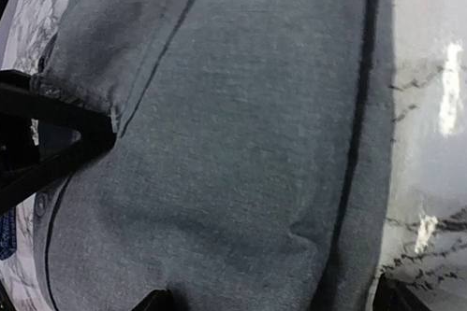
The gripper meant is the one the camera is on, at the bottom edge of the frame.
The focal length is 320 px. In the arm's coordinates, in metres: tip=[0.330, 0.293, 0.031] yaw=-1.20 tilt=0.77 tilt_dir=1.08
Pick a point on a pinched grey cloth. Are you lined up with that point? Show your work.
Pinched grey cloth: at (220, 37)
Spot straight below the gripper: (273, 308)
Gap right in the image ≈ -0.025 m
Gap up in the image ≈ 0.096 m
Image right, in the arm's axes = (cos(yaw), sin(yaw)) = (cos(-1.20), sin(-1.20)) = (0.362, -0.932)
Image up, in the arm's axes = (-sin(yaw), cos(yaw)) = (0.932, 0.362)
Move = gap right · image right + gap up · image up = -0.025 · (0.362, -0.932) + 0.096 · (0.932, 0.362) = (0.080, 0.058) m
Target = tip + move = (0.330, 0.293) + (0.080, 0.058) = (0.410, 0.351) m
Length of the move = √(0.080² + 0.058²) = 0.099 m
Lined up (within 0.02 m)? 0.099 ≥ 0.02, so no
